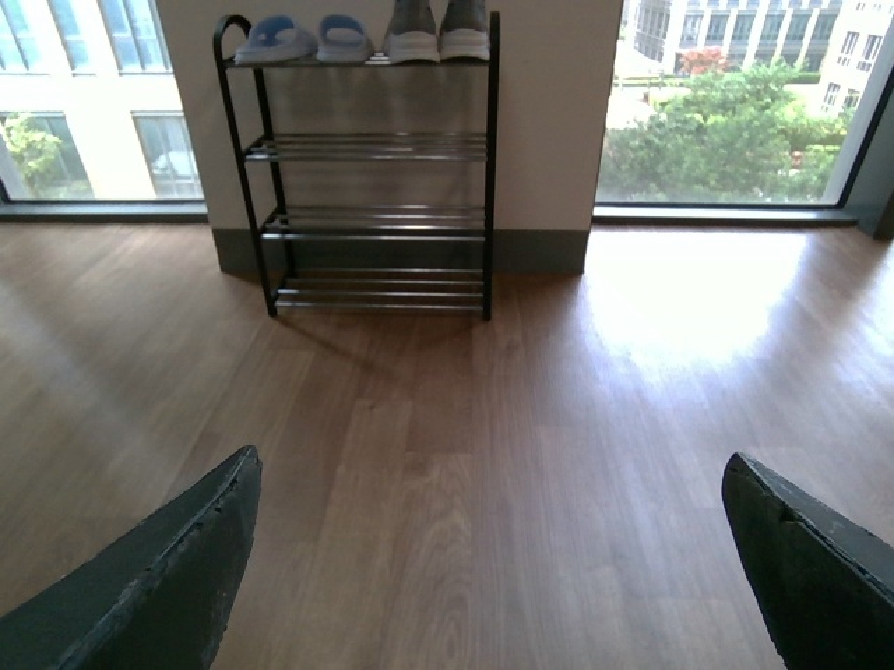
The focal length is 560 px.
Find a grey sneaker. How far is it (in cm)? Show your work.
Position in the image: (464, 27)
Edge pixels: (440, 30), (486, 30)
Span in the image = 486 - 440 = 46 px
Physical span ≈ 7.8 cm
Distance = focal length × physical span / span in the image = 560 × 7.8 / 46 = 95.0 cm
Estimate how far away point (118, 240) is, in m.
1.535
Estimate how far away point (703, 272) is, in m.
1.341
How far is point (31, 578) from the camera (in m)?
0.686
